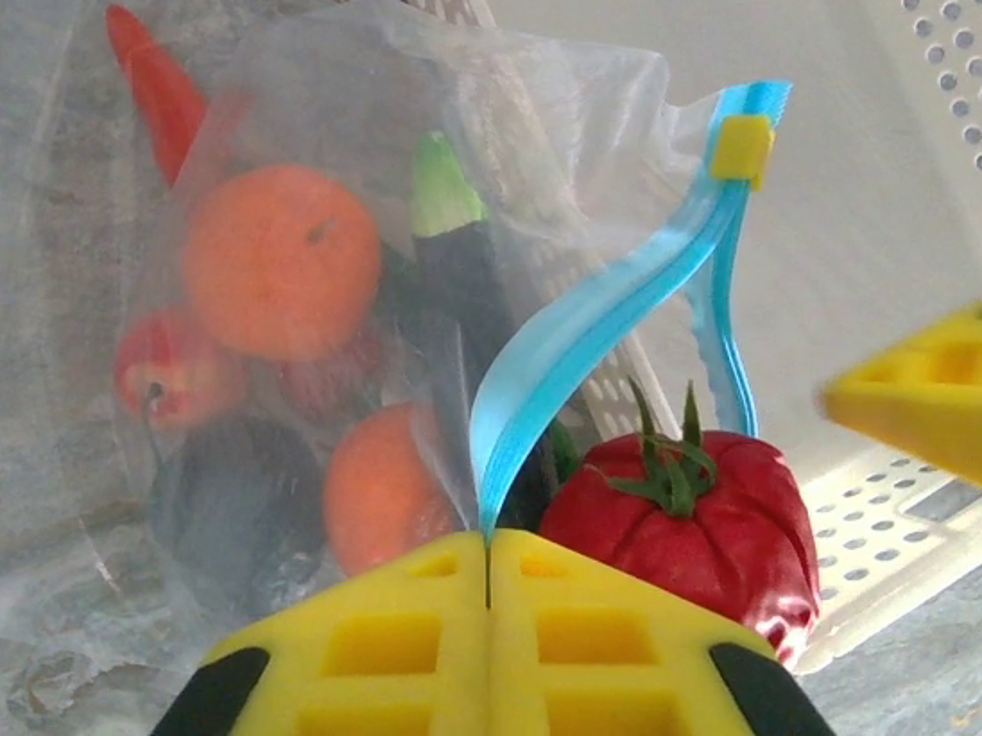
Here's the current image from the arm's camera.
Euclidean distance, fingertips → the yellow slider (meters)? -> 0.097
Euclidean distance, fingertips → the bag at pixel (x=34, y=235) (meters)? -> 0.248
